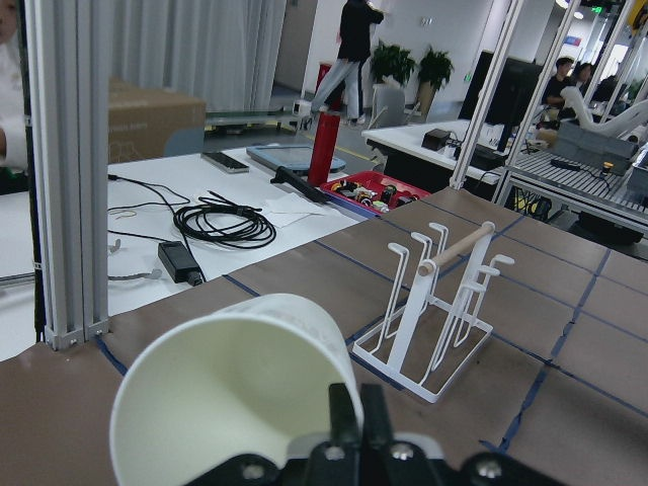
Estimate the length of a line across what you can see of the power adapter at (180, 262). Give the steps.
True size ≈ 5.2 cm
Edges: (168, 271), (192, 255)
Size in the image = sqrt((192 - 168)^2 + (271 - 255)^2) = 29 px
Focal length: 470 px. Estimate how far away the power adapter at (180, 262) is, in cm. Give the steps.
Depth = focal length * true size / size in the image = 470 * 5.2 / 29 = 84.3 cm
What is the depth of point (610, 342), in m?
0.829
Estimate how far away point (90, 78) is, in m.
0.441
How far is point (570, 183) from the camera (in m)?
1.846
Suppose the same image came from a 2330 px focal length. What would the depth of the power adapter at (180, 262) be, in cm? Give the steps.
Depth = focal length * true size / size in the image = 2330 * 5.2 / 29 = 417.8 cm
